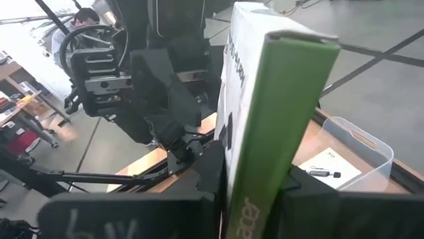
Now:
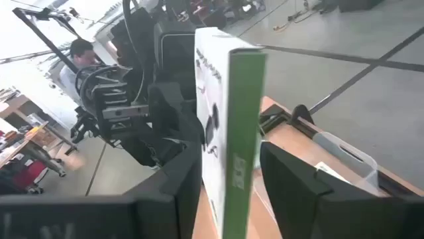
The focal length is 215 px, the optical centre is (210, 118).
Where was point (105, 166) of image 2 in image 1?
[99, 141]
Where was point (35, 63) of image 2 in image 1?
[28, 28]
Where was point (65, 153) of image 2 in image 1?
[58, 125]
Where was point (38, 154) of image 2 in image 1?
[30, 123]
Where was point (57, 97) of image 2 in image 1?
[51, 66]
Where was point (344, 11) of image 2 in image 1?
[354, 1]
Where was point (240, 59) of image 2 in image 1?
moved
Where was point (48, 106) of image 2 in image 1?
[40, 75]
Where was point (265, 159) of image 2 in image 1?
on the gripper
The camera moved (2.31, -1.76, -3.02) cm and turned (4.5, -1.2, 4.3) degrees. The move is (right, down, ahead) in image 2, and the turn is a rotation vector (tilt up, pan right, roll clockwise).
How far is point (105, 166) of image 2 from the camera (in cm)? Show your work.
Match in image 1: (99, 141)
Lens distortion: small
With the camera's turn undone = (99, 141) rotated by (-4.5, 1.2, -4.3) degrees = (106, 166)
Disparity in x = 106 - 105 = 1 px, too small to triangulate
Estimated depth ≈ 312.5 cm
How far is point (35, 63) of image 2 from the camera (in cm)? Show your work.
Match in image 1: (28, 28)
Lens distortion: small
With the camera's turn undone = (28, 28) rotated by (-4.5, 1.2, -4.3) degrees = (35, 62)
Disparity in y = 62 - 63 = -1 px, too small to triangulate
Estimated depth ≈ 340.8 cm
